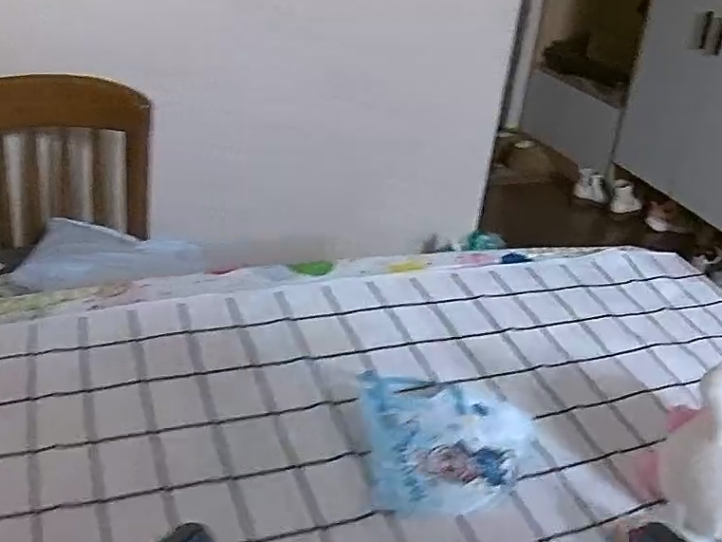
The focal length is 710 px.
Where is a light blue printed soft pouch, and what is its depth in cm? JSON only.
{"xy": [443, 447], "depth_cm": 41.7}
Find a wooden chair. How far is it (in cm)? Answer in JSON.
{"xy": [12, 177], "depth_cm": 94.3}
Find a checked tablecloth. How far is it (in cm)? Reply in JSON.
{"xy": [50, 432], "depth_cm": 38.3}
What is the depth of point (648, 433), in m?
0.472
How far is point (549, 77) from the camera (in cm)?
285.8
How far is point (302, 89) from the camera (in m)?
1.150
